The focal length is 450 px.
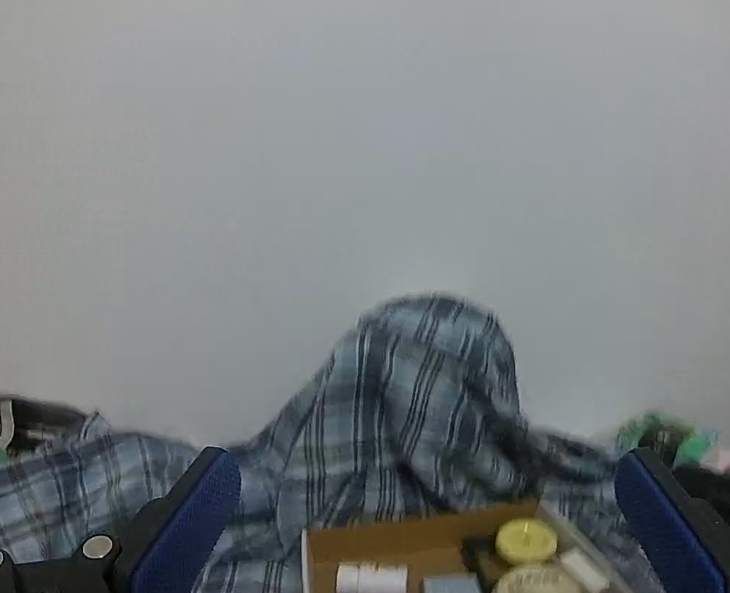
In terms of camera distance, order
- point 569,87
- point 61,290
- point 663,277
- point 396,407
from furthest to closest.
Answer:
point 663,277 → point 569,87 → point 61,290 → point 396,407

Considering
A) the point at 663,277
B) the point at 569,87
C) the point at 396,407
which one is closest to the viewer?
the point at 396,407

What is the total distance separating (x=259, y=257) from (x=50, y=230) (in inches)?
10.76

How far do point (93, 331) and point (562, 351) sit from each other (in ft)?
1.965

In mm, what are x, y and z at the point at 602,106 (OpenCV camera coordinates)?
(311, -265, 510)

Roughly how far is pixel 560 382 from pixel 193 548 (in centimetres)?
57.9

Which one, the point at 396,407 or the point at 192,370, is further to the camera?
the point at 192,370

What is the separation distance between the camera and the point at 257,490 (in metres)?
0.398

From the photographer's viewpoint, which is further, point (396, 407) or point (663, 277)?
point (663, 277)

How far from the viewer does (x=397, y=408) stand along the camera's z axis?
36.9 cm

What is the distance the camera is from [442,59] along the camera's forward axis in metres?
0.477

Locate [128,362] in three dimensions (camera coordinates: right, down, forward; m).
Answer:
(-0.285, 0.073, 0.481)

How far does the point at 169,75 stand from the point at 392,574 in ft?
1.809

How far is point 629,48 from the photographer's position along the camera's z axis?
497 millimetres

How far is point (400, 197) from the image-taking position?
500mm

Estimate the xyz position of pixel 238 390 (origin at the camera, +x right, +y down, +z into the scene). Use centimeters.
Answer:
(-14.9, 10.7, 50.6)

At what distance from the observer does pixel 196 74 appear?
0.445m

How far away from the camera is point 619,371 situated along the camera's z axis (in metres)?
0.582

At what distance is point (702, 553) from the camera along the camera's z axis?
52 millimetres

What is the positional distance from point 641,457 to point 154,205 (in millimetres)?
502

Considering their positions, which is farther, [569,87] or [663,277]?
[663,277]

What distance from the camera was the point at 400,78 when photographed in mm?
476

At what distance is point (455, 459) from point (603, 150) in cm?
44.0
